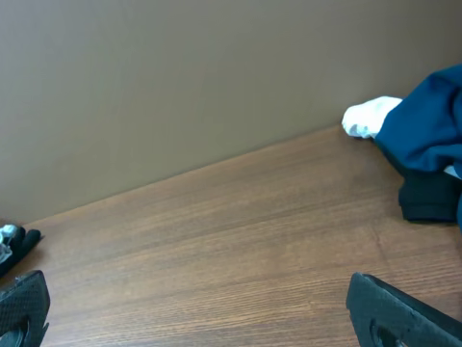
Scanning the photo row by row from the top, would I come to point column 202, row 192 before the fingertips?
Yes
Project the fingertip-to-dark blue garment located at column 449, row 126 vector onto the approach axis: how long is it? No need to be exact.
241 millimeters
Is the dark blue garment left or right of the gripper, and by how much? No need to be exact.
Right by 251 millimeters
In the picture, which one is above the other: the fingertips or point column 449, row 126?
Point column 449, row 126
